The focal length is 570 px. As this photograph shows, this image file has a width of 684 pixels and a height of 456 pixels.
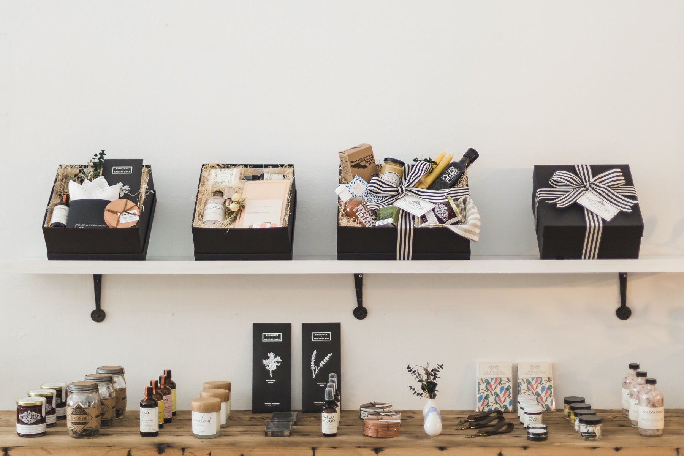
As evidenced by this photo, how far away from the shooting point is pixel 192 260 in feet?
6.42

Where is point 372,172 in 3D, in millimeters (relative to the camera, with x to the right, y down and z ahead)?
(100, -184, 1893)

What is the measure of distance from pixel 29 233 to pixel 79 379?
56cm

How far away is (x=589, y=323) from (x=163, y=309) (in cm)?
151

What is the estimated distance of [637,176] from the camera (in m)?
2.03

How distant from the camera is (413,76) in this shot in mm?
2055

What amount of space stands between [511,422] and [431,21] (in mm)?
1395

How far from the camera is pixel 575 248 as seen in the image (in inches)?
69.9

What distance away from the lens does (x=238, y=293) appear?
2.04 m

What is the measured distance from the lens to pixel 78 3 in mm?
2080

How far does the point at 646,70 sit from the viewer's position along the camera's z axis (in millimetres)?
2035

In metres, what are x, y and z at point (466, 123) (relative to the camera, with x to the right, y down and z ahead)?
(0.45, -0.37, 2.05)

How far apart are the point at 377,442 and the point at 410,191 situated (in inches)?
30.1

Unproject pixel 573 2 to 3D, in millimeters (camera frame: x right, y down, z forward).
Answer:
(830, -808, 2045)

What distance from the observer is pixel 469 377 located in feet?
6.61

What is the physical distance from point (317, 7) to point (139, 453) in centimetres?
159

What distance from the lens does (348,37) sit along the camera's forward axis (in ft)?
6.75

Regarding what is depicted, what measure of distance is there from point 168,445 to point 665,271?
158cm
